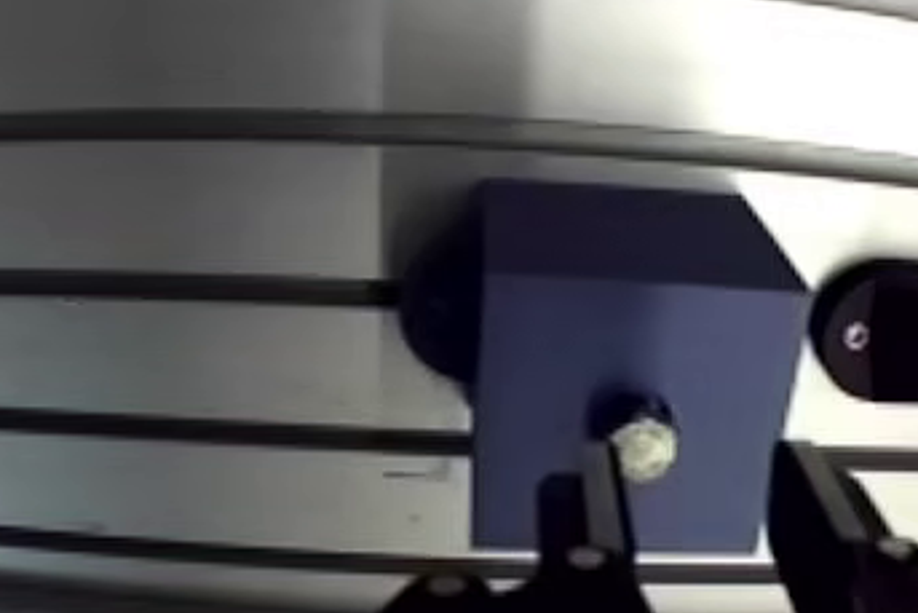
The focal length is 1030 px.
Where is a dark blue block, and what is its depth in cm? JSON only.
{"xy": [643, 290], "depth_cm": 22.4}
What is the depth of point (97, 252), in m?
0.288
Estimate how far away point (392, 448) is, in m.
0.326
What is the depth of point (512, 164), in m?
0.282
